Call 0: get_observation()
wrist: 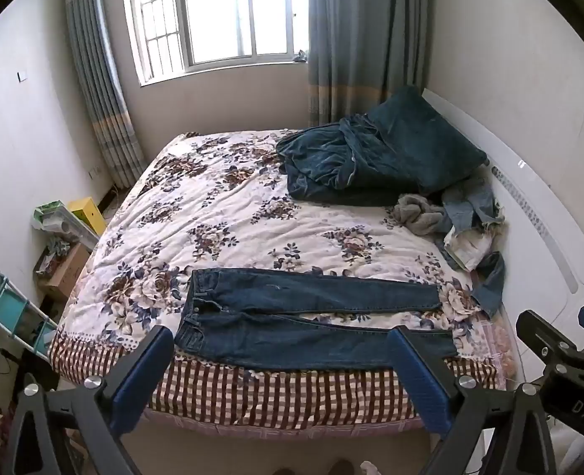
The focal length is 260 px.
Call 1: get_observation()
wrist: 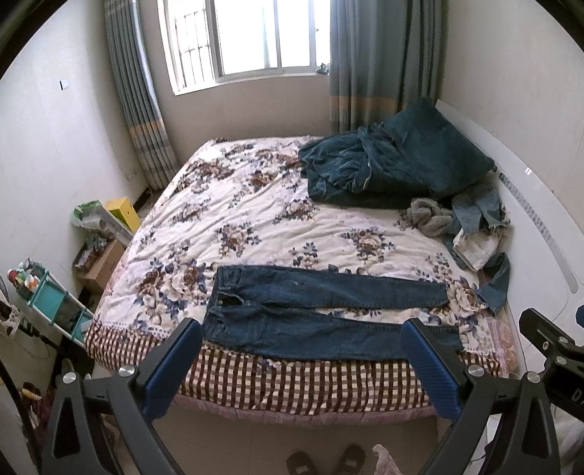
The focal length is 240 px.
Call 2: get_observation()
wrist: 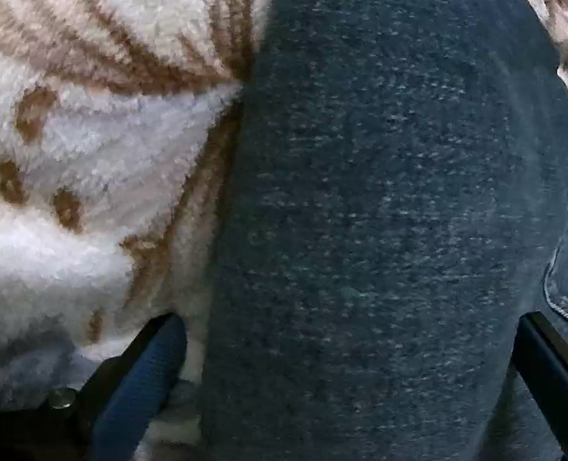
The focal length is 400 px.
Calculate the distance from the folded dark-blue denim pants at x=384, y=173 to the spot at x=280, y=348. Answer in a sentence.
The distance from the folded dark-blue denim pants at x=384, y=173 to the spot at x=280, y=348 is 3.6 cm.

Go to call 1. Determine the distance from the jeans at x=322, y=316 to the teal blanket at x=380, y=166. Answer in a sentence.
The teal blanket at x=380, y=166 lies at a distance from the jeans at x=322, y=316 of about 72.0 cm.

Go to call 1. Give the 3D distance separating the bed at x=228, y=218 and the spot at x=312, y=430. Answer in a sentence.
In the real scene, the bed at x=228, y=218 and the spot at x=312, y=430 are separated by 102.6 cm, point to point.

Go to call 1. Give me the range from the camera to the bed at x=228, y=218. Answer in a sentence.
In camera coordinates, the bed at x=228, y=218 has a depth of 108.6 cm.

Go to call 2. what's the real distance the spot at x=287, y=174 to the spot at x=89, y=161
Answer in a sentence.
The distance from the spot at x=287, y=174 to the spot at x=89, y=161 is 3.9 cm.

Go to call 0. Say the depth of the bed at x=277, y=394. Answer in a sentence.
Looking through the camera, the bed at x=277, y=394 is about 56.5 cm away.

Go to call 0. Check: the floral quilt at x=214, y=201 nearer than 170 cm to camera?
Yep.

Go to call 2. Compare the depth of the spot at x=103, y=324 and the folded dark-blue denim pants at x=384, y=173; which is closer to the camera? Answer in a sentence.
Of the folded dark-blue denim pants at x=384, y=173 and the spot at x=103, y=324, the one nearer the lens is the folded dark-blue denim pants at x=384, y=173.

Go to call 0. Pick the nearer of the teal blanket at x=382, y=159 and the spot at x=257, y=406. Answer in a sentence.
The teal blanket at x=382, y=159 and the spot at x=257, y=406 differ in depth, and the closer of them is the spot at x=257, y=406.

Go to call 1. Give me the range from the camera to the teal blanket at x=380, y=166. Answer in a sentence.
Looking through the camera, the teal blanket at x=380, y=166 is about 102.3 cm away.

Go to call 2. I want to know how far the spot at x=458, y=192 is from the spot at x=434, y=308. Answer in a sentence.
As the crow flies, the spot at x=458, y=192 to the spot at x=434, y=308 is 2.3 cm.

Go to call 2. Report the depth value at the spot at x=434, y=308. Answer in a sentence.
Relative to the camera, the spot at x=434, y=308 sits at a depth of 7.0 cm.

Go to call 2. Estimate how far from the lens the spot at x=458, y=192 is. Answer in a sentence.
Along the camera's viewing axis, the spot at x=458, y=192 is 6.9 cm out.

